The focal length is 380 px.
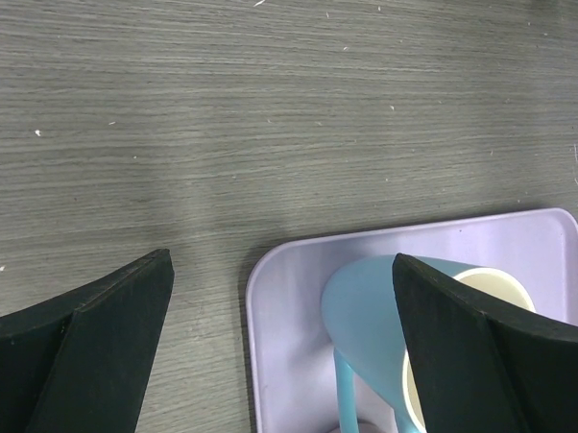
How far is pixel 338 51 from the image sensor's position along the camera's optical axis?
256 mm

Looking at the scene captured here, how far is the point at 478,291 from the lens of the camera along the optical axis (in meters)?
0.103

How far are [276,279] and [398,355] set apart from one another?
0.103m

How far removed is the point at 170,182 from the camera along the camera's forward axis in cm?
22.0

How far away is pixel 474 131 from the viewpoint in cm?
30.2

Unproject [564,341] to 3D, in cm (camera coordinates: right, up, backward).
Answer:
(4.5, -2.1, -6.1)

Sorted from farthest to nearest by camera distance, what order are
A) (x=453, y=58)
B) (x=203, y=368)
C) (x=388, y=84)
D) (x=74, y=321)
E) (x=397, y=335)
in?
(x=453, y=58)
(x=388, y=84)
(x=203, y=368)
(x=397, y=335)
(x=74, y=321)

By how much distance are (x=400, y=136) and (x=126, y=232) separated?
0.650 feet

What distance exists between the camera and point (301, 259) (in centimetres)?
24.8

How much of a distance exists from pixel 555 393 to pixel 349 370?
0.179 meters

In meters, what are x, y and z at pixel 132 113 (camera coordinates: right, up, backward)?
(-0.088, 0.058, -0.211)

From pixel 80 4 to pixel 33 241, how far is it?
13.0 centimetres

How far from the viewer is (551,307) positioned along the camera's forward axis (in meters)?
0.336

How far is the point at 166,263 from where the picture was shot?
141 mm

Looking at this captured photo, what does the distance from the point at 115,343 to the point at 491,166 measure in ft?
1.012

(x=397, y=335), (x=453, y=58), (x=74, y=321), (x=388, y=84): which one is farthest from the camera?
(x=453, y=58)

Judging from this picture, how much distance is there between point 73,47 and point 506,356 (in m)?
0.235

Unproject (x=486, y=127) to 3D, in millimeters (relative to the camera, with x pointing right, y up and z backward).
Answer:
(161, 73, -306)

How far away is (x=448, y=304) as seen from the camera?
3.86 inches

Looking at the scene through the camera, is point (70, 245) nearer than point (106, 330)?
No

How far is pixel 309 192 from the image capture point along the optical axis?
0.252 m

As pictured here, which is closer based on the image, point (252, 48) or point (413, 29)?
point (252, 48)

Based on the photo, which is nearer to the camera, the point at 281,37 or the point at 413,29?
the point at 281,37
